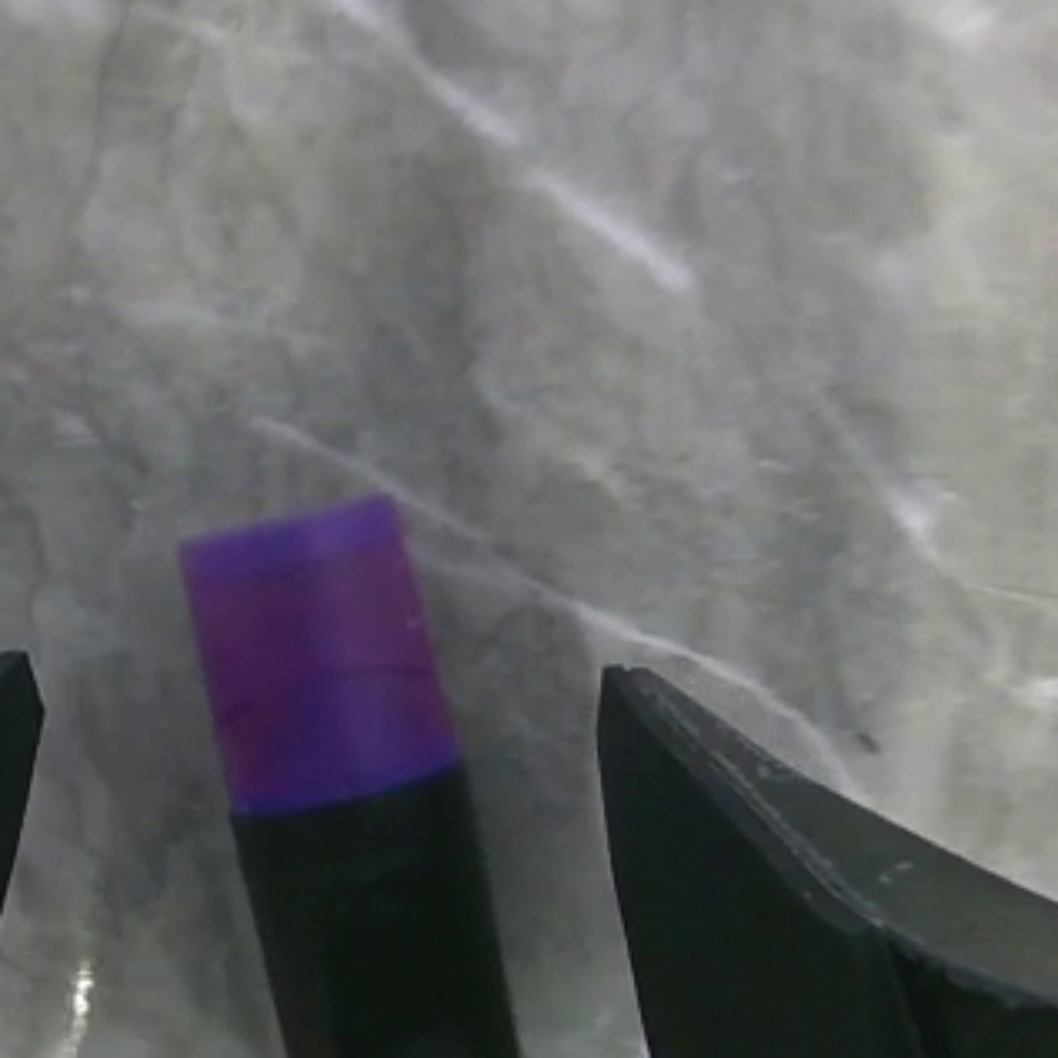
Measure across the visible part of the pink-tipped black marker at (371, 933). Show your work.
Physical size ≈ 2.6 cm
Edge pixels: (265, 957), (490, 907)
Apparent size = sqrt((490 - 265)^2 + (957 - 907)^2) = 230 px
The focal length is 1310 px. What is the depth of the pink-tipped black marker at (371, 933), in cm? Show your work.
Distance = focal length * physical size / apparent size = 1310 * 2.6 / 230 = 14.8 cm
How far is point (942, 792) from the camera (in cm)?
16.5
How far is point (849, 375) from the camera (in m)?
0.168
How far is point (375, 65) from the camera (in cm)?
16.8
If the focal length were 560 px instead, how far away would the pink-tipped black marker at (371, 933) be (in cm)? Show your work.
Distance = focal length * physical size / apparent size = 560 * 2.6 / 230 = 6.3 cm
